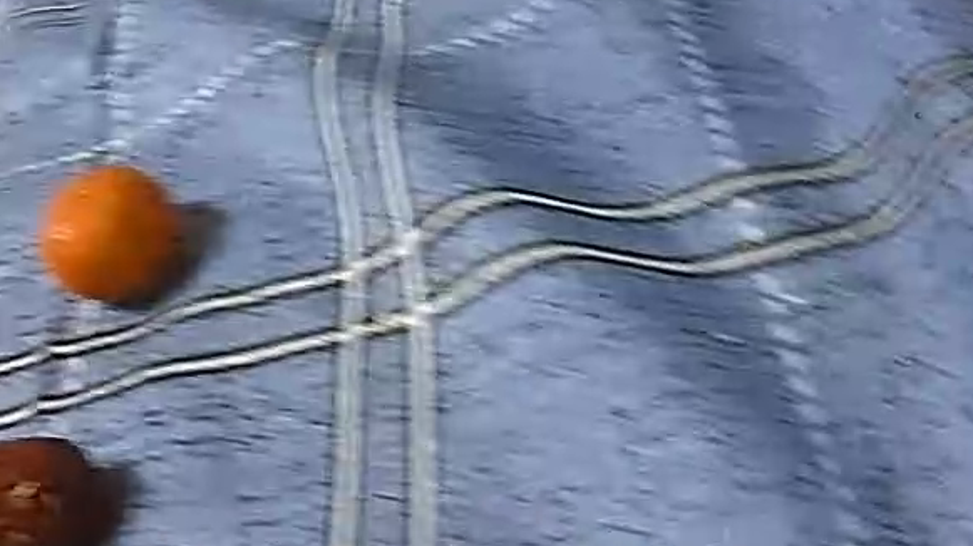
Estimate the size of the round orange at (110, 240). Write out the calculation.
Actual span ~ 3.1 cm
Opposite edges: (96, 299), (129, 166)
Apparent span = sqrt((129 - 96)**2 + (299 - 166)**2) = 137 px
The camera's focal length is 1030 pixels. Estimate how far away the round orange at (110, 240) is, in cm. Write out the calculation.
Depth = focal length * actual span / apparent span = 1030 * 3.1 / 137 = 23.3 cm
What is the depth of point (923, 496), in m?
0.145
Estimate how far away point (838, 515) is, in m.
0.147
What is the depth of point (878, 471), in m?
0.150
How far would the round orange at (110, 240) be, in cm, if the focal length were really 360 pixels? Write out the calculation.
Depth = focal length * actual span / apparent span = 360 * 3.1 / 137 = 8.1 cm
